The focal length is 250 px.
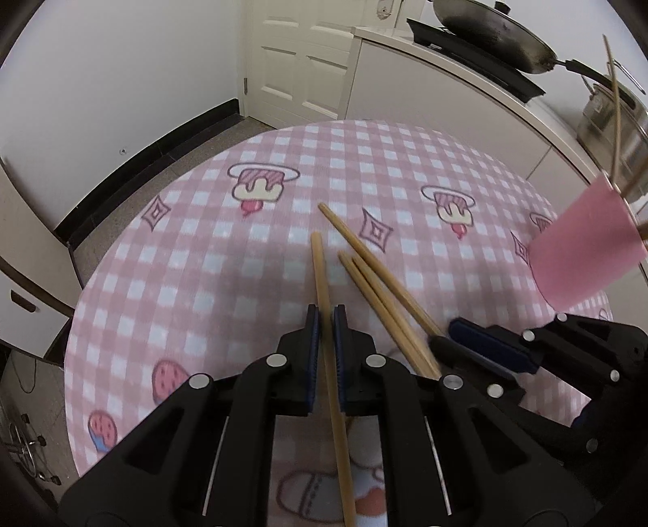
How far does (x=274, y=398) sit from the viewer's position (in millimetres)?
66

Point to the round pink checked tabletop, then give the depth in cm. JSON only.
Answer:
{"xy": [211, 259], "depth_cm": 13.5}

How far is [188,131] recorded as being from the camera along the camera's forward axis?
47.27 inches

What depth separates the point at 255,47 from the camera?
974 mm

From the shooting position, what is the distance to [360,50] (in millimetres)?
353

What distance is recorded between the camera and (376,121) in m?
0.24

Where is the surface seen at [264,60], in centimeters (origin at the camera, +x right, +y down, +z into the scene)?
(-32.6, -100.5, 102.2)

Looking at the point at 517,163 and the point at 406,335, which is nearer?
the point at 406,335

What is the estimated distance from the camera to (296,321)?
0.12m

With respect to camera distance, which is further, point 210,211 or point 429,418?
point 210,211

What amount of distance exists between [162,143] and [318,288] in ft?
4.80

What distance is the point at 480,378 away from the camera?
3.51 inches

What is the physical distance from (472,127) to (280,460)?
1.572 feet

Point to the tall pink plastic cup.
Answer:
[583,251]

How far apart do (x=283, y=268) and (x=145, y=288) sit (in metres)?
0.09

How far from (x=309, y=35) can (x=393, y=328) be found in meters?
1.19

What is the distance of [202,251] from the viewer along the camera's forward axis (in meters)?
0.14

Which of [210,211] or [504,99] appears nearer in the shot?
[210,211]

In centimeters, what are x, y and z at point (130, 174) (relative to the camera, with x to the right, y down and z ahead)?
(-107.2, -41.3, 101.7)
